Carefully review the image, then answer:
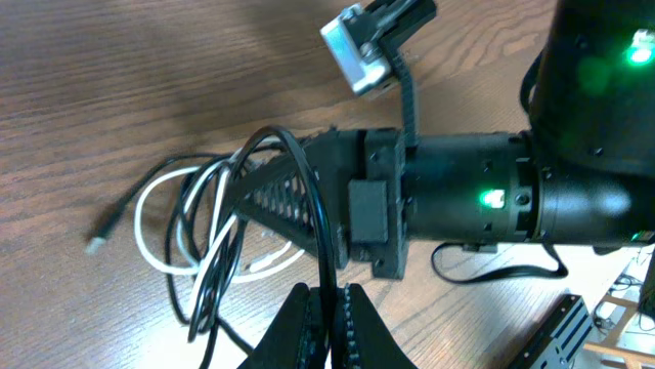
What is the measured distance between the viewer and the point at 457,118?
466 mm

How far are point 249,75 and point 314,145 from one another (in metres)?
0.22

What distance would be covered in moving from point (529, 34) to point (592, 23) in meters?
0.60

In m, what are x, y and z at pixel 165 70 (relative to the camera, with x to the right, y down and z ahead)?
(-0.150, -0.104, 0.300)

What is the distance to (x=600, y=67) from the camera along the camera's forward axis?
0.313 ft

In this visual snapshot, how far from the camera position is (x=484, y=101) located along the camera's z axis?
497mm

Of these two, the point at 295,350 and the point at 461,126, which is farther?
the point at 461,126

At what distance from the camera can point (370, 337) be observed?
64mm

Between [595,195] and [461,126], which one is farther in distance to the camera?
[461,126]

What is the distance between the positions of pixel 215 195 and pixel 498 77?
468mm

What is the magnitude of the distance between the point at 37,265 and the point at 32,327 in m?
0.04

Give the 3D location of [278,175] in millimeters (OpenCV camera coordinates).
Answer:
(-26, -5, 172)

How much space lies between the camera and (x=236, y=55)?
13.09 inches

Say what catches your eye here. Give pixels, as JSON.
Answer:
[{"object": "black cable", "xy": [328, 269]}, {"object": "white cable", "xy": [137, 221]}]

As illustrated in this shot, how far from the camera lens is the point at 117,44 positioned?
0.933 ft

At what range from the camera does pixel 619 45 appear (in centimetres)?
8.9

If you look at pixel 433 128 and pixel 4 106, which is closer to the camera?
pixel 4 106

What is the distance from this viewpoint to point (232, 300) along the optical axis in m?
0.30
